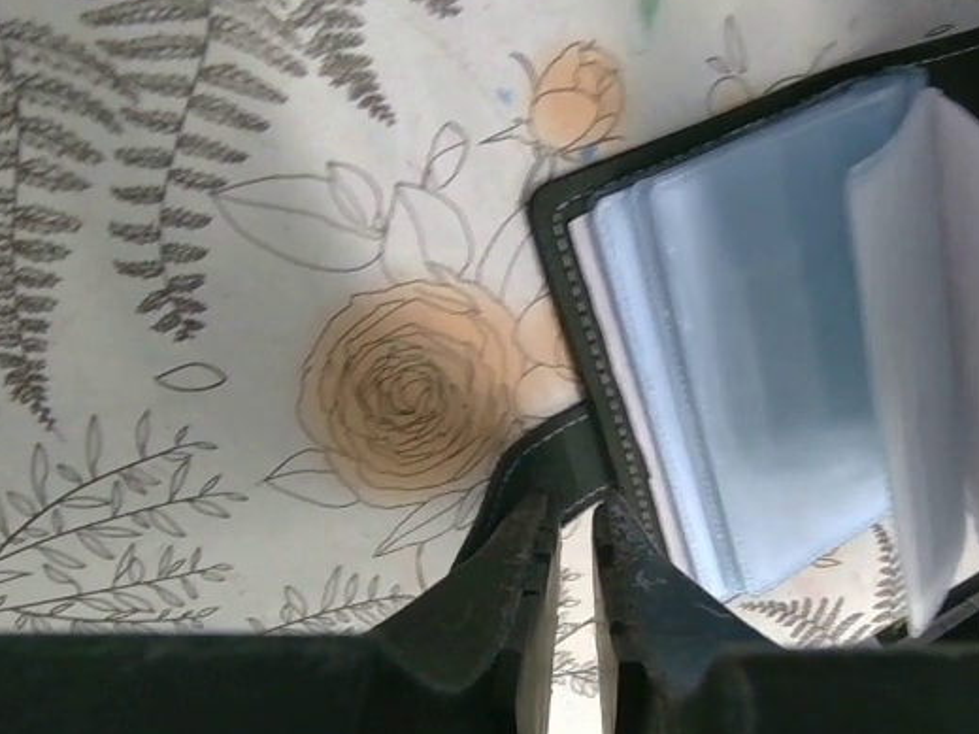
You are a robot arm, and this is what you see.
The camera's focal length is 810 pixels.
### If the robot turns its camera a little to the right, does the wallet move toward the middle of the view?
Yes.

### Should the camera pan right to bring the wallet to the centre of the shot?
Yes.

